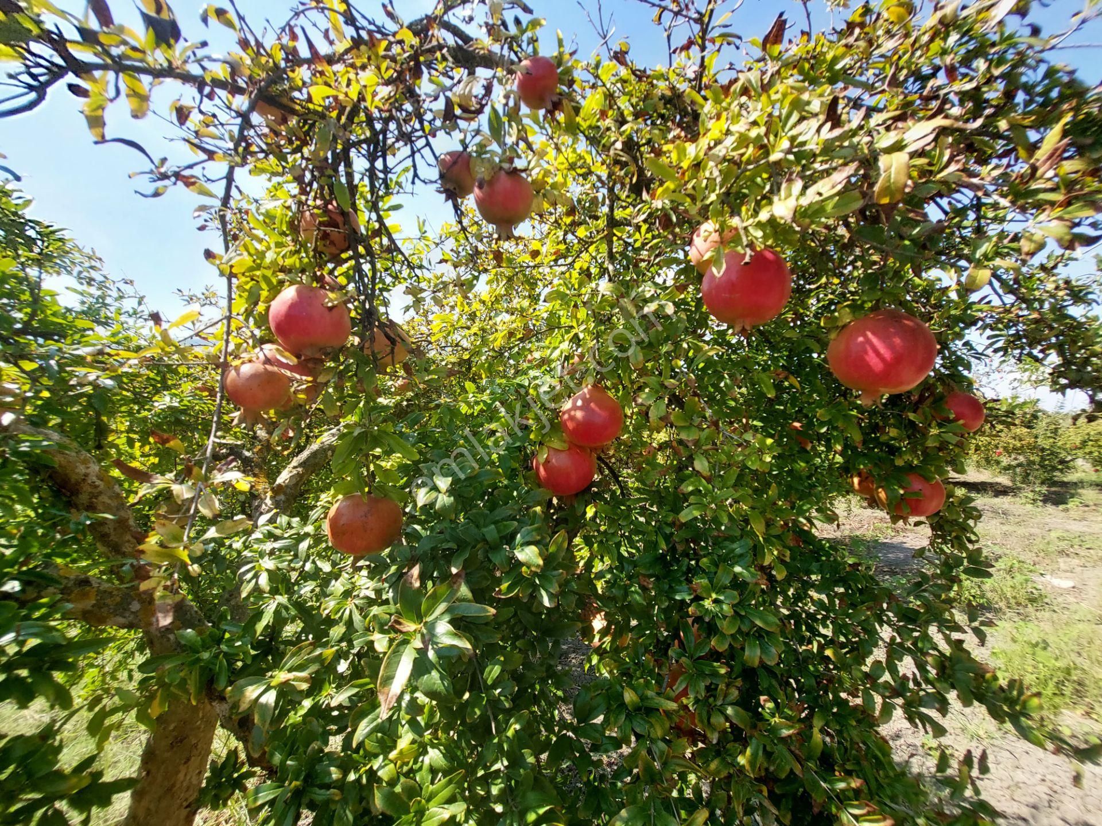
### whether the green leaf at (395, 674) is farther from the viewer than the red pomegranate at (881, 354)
no

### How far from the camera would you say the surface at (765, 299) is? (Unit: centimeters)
48.4 centimeters

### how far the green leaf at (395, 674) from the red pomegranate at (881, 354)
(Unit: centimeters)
48.1 centimeters

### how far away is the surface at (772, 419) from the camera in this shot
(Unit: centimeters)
73.1 centimeters

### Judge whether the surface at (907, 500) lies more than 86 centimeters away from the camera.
no

